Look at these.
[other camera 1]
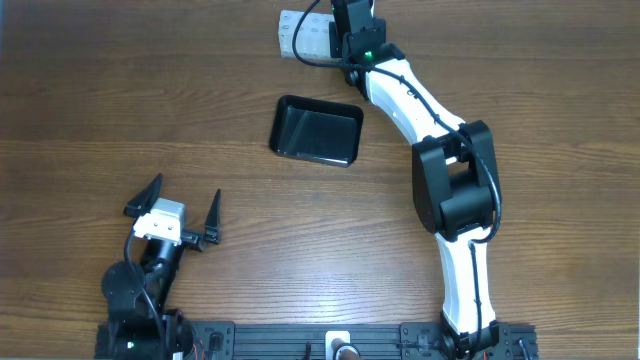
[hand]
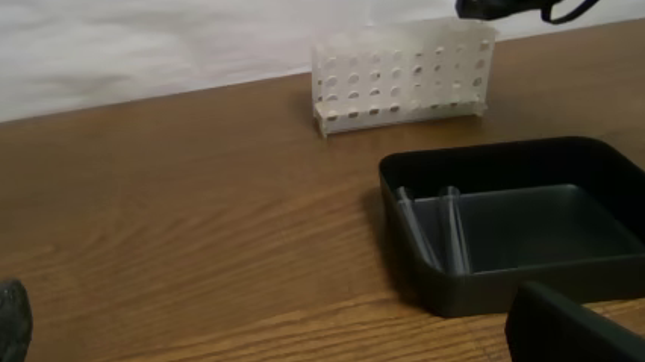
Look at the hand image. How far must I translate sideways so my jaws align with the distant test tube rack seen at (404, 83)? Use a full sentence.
The side-to-side move that centers the gripper on the distant test tube rack seen at (404, 83) is 129 mm right.

